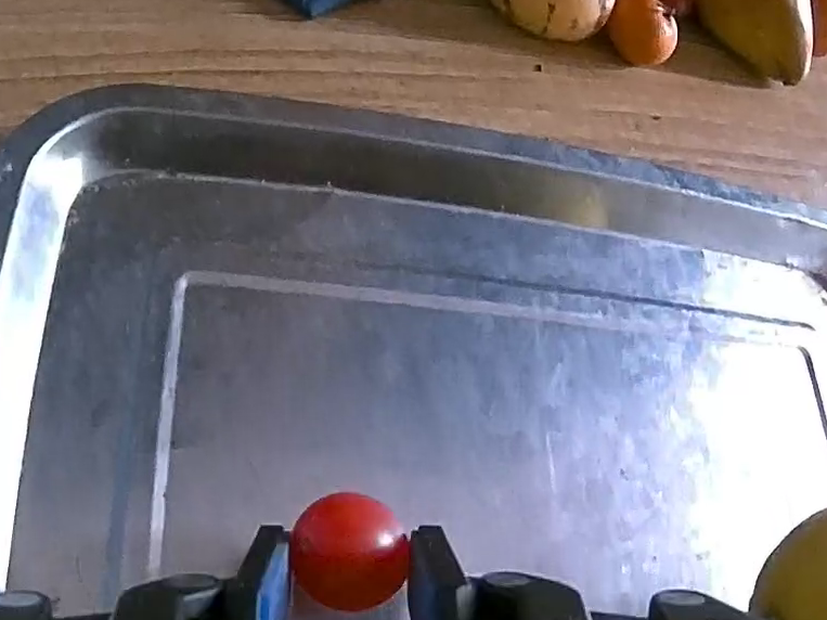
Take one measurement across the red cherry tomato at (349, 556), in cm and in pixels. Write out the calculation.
Actual size ≈ 2.4 cm
Edges: (349, 492), (349, 610)
Size in pixels = 610 - 492 = 118 px
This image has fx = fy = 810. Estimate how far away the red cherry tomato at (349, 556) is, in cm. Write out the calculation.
Distance = focal length · actual size / size in pixels = 810 · 2.4 / 118 = 16.5 cm
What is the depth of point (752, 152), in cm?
28.6
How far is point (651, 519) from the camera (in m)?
0.201
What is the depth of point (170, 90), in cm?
21.6
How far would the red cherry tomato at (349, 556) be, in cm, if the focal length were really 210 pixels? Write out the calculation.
Distance = focal length · actual size / size in pixels = 210 · 2.4 / 118 = 4.3 cm
